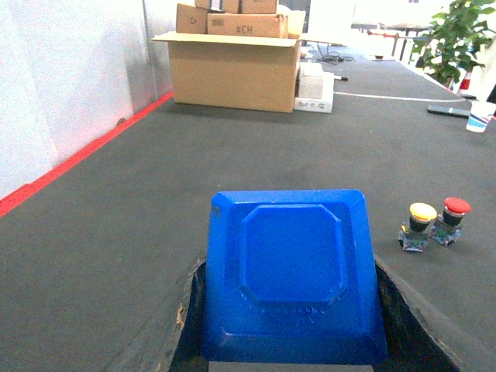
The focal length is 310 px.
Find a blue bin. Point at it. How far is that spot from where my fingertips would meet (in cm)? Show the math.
Where the fingertips would meet: pixel (282, 264), depth: about 10.0 cm
Blue bin: pixel (291, 297), depth: about 7.4 cm
Forward = object depth - fingertip depth = 7.4 - 10.0 = -2.6 cm
Right of the fingertips: about 0.0 cm
Down from the fingertips: about 0.2 cm
Total distance = sqrt(forward^2 + right^2 + down^2) = sqrt((-2.6)^2 + 0.0^2 + 0.2^2) = 2.6 cm
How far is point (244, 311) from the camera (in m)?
0.074
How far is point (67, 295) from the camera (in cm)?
44.4
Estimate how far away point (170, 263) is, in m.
0.502
